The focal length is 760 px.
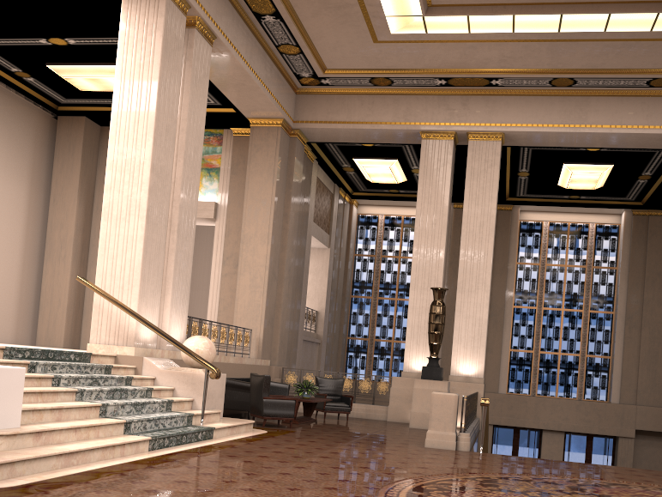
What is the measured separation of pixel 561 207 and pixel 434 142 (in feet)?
24.4

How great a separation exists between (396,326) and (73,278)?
10.2 m

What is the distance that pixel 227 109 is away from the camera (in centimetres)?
1714

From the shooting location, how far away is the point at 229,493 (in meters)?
5.67

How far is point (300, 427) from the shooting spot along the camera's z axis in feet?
40.3

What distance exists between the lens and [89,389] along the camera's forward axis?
826 centimetres

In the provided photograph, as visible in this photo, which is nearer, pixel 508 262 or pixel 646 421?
pixel 646 421

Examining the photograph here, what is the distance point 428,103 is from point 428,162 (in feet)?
4.15

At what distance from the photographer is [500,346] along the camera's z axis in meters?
22.3

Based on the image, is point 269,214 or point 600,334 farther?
point 600,334

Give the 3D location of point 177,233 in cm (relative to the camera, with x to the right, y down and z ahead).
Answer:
(-240, -22, 1197)

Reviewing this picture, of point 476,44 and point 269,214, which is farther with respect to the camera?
point 269,214

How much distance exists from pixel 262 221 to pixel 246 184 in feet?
2.96

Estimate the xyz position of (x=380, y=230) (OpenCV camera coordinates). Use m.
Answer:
(1.58, -0.56, 24.36)

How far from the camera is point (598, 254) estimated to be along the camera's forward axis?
74.7ft

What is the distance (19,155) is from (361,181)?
9.34 metres

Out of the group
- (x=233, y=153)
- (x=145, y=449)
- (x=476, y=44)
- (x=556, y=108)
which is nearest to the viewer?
(x=145, y=449)

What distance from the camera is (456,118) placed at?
54.7 feet

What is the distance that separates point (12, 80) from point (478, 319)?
1103 centimetres

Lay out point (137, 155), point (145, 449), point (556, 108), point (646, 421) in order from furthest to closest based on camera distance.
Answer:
point (646, 421), point (556, 108), point (137, 155), point (145, 449)

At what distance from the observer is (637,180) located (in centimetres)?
1973

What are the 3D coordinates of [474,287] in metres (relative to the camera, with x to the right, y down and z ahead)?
(3.07, 0.84, 16.13)

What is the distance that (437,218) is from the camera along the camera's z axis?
54.4ft
